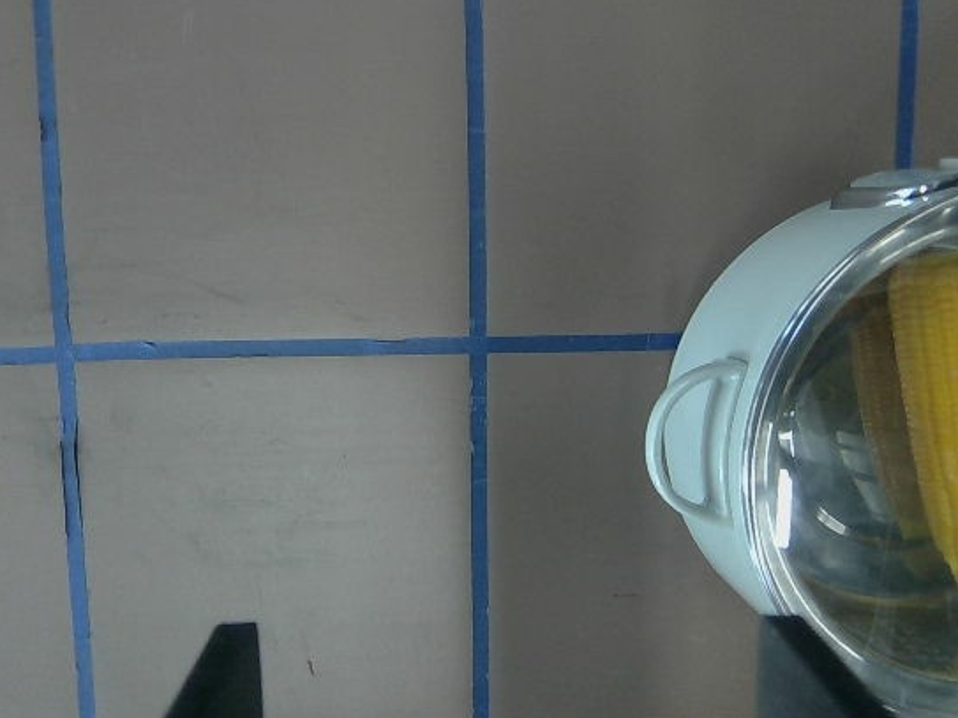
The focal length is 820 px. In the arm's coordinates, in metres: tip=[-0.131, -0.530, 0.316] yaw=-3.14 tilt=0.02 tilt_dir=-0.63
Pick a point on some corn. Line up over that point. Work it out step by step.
Corn: at (941, 290)
Going straight down, the gripper lands at: (469, 392)
Error right in the picture ≈ 0.216 m
Error up in the picture ≈ 0.061 m
Picture right, in the arm's axes = (cos(yaw), sin(yaw)) = (cos(-3.14), sin(-3.14)) = (-1.000, -0.002)
Picture up, in the arm's axes = (-sin(yaw), cos(yaw)) = (0.002, -1.000)
Move = error right * picture right + error up * picture up = 0.216 * (-1.000, -0.002) + 0.061 * (0.002, -1.000) = (-0.216, -0.061) m
Target = tip + move = (-0.131, -0.530) + (-0.216, -0.061) = (-0.347, -0.591) m
Distance to move = sqrt((-0.216)^2 + (-0.061)^2) = 0.224 m
Lined up before the move (within 0.02 m)? 0.224 >= 0.02, so no
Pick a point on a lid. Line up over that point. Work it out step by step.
Lid: at (870, 457)
Going straight down, the gripper lands at: (469, 392)
Error right in the picture ≈ 0.213 m
Error up in the picture ≈ -0.029 m
Picture right, in the arm's axes = (cos(yaw), sin(yaw)) = (cos(-3.14), sin(-3.14)) = (-1.000, -0.002)
Picture up, in the arm's axes = (-sin(yaw), cos(yaw)) = (0.002, -1.000)
Move = error right * picture right + error up * picture up = 0.213 * (-1.000, -0.002) + (-0.029) * (0.002, -1.000) = (-0.213, 0.029) m
Target = tip + move = (-0.131, -0.530) + (-0.213, 0.029) = (-0.344, -0.501) m
Distance to move = sqrt((-0.213)^2 + 0.029^2) = 0.215 m
Lined up before the move (within 0.02 m)? 0.215 >= 0.02, so no
